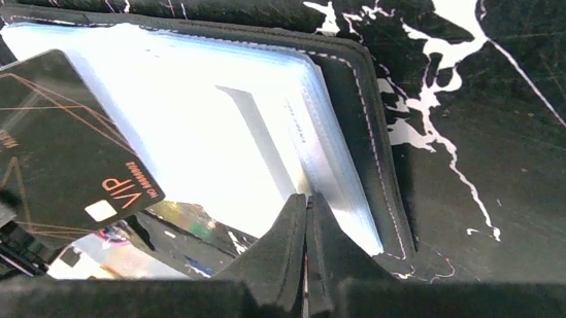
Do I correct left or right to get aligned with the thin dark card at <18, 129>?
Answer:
Left
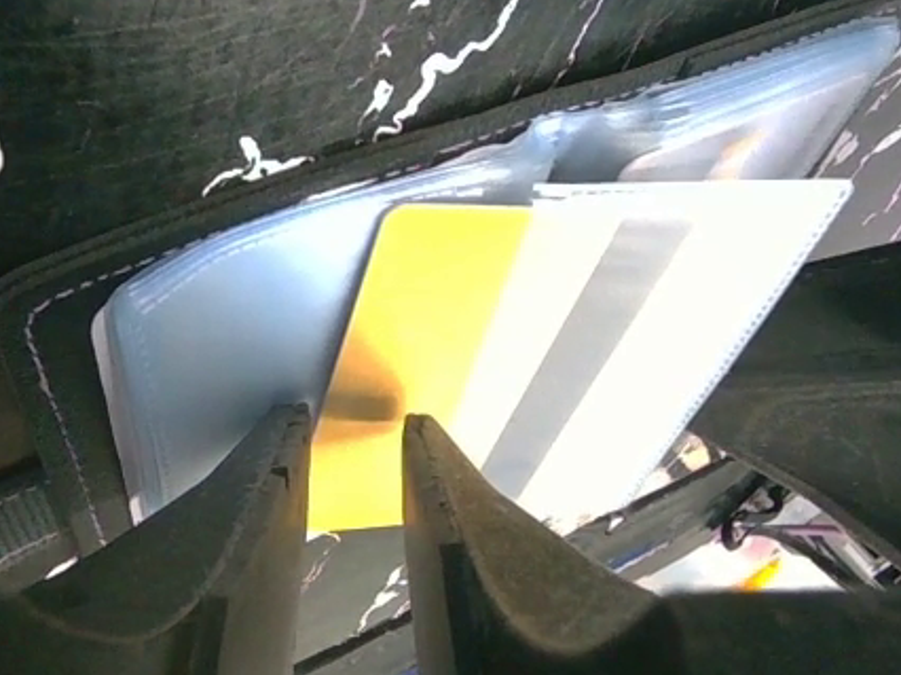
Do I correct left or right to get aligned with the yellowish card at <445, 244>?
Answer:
Right
